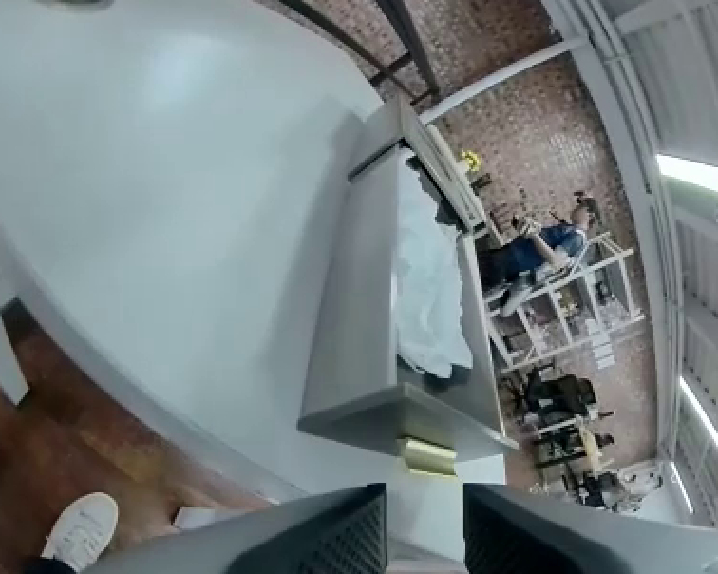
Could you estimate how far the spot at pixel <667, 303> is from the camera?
Roughly 237.3 cm.
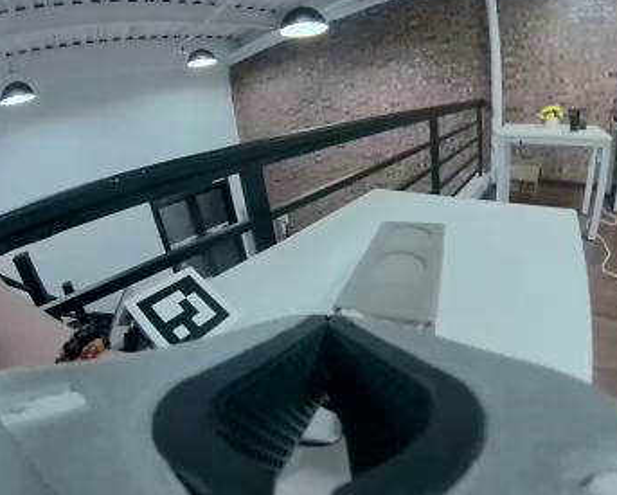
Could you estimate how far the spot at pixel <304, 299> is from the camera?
Roughly 44.5 cm.
